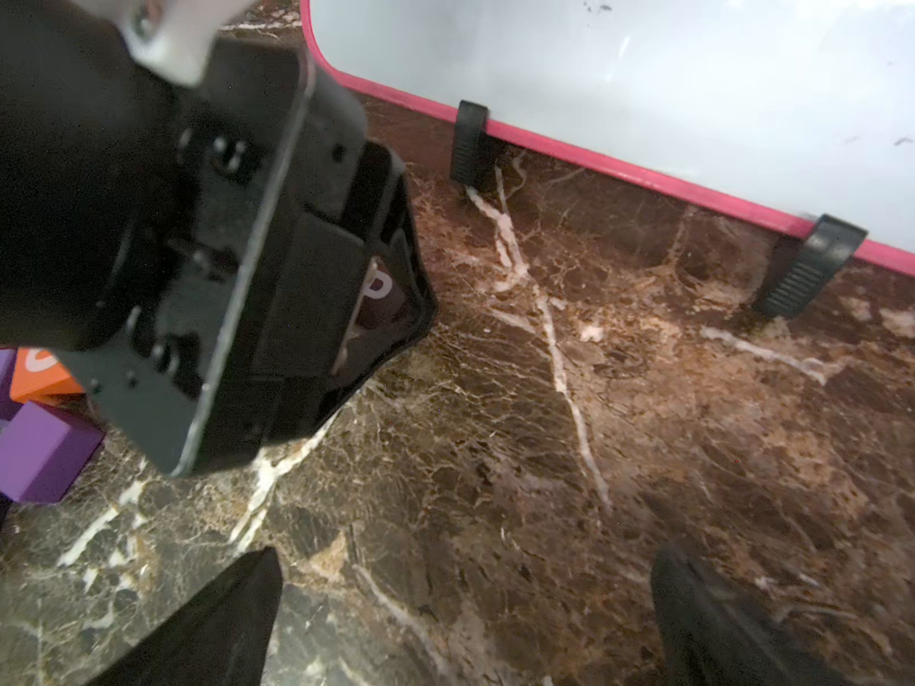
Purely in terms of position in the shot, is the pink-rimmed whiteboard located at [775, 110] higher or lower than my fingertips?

higher

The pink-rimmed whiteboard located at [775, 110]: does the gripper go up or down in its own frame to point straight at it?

up

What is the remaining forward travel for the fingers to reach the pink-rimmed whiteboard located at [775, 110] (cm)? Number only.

8.6

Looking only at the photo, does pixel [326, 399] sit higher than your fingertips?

yes

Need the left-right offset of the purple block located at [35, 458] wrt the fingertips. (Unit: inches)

left by 6.7

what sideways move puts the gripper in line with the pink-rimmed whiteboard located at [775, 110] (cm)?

right by 10.4

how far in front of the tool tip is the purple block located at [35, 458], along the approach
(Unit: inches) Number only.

2.2

